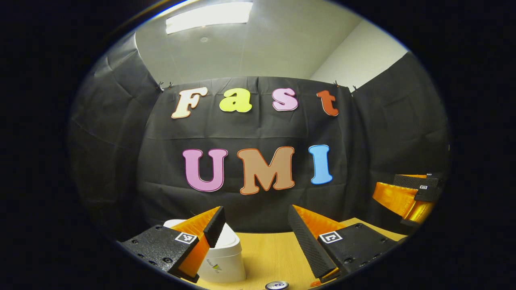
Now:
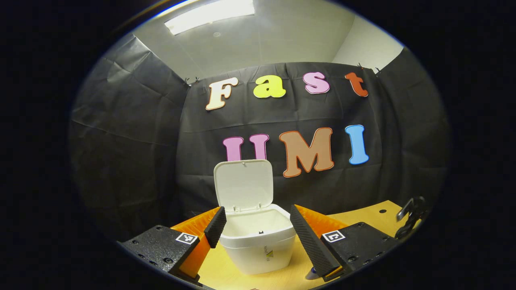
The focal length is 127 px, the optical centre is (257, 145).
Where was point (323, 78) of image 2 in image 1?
[293, 95]
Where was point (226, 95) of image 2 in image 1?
[193, 105]
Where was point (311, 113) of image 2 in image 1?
[273, 131]
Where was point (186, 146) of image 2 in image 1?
[148, 153]
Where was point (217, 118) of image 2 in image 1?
[180, 128]
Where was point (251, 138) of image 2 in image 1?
[210, 152]
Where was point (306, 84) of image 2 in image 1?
[274, 100]
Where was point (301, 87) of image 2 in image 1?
[269, 103]
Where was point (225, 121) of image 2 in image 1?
[187, 131]
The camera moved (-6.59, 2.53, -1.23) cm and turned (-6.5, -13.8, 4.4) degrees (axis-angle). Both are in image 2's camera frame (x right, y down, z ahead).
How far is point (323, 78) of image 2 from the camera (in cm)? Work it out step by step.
In image 1: (293, 95)
Lens distortion: too large to triangulate
Depth by eye ≈ 72.7 cm
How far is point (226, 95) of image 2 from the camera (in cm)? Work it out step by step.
In image 1: (193, 105)
Lens distortion: too large to triangulate
Depth by eye ≈ 89.0 cm
